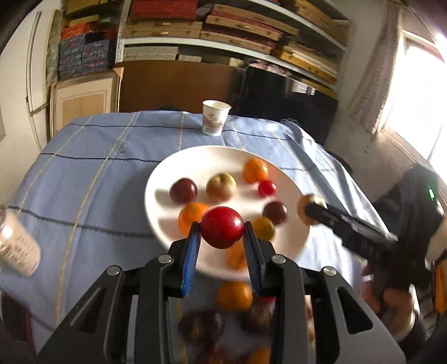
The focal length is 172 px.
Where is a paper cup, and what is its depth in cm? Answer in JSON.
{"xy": [215, 118], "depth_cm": 41.4}
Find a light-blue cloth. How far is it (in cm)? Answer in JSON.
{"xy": [92, 179], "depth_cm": 25.1}
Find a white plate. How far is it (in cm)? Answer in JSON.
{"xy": [165, 179], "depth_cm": 26.3}
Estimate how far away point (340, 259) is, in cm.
23.2
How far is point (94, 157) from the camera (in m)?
0.29
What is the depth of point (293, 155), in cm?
47.5
